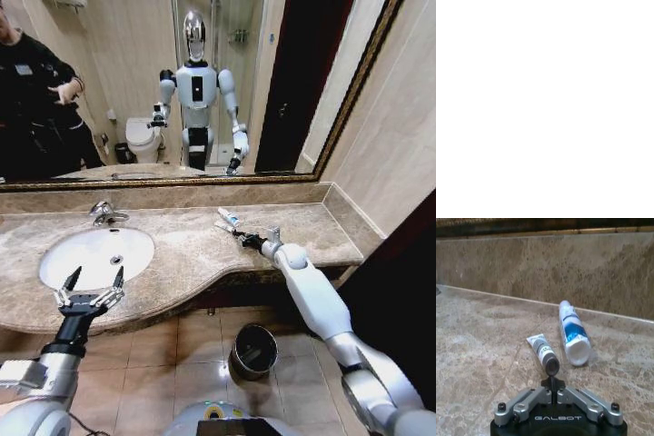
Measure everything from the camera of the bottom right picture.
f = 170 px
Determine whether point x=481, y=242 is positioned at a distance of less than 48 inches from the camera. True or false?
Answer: true
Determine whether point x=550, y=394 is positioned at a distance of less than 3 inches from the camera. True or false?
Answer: false
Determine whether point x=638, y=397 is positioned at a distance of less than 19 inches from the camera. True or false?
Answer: true
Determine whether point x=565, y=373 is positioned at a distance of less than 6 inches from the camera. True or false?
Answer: false
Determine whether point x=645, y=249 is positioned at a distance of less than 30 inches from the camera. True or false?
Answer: true
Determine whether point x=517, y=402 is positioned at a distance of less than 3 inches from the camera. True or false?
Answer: false
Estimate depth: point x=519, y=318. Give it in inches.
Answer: 15.5 inches
